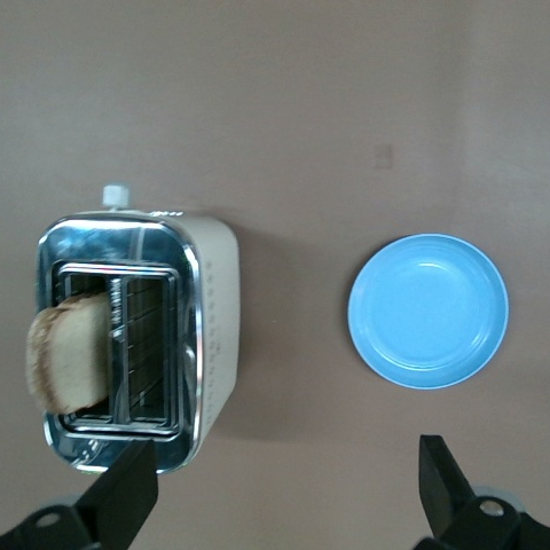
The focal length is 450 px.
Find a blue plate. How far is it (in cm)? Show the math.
Position in the image: (427, 304)
Edges: (348, 311), (508, 311)
Size in the image = 508 - 348 = 160 px
Physical size ≈ 19.9 cm
Distance from the camera = focal length · physical size / size in the image = 450 · 19.9 / 160 = 56.0 cm
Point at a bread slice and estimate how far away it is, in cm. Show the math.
Position in the image: (67, 371)
Edges: (68, 299), (68, 413)
Size in the image = 413 - 299 = 114 px
Physical size ≈ 9.9 cm
Distance from the camera = focal length · physical size / size in the image = 450 · 9.9 / 114 = 39.1 cm
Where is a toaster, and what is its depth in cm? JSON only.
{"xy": [166, 266], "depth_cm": 39.0}
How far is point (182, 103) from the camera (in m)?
0.546
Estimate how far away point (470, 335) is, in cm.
57.2
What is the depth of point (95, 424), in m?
0.415
